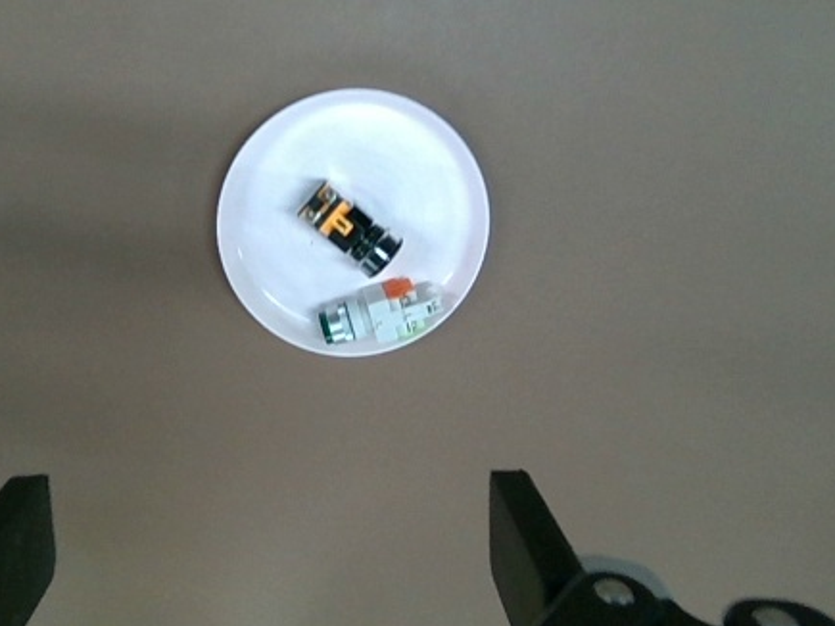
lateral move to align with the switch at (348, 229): Right by 32mm
